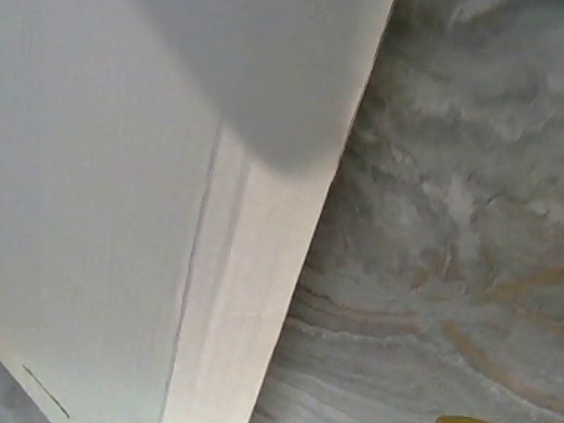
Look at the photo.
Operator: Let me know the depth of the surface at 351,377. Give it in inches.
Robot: 5.7 in.
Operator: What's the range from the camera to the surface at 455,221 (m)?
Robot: 0.111 m.
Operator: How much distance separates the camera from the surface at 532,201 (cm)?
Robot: 10.0 cm.
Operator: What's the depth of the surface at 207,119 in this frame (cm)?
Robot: 12.0 cm.
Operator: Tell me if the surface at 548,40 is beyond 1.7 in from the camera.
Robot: Yep.
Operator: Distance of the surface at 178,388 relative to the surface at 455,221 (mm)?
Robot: 96 mm.
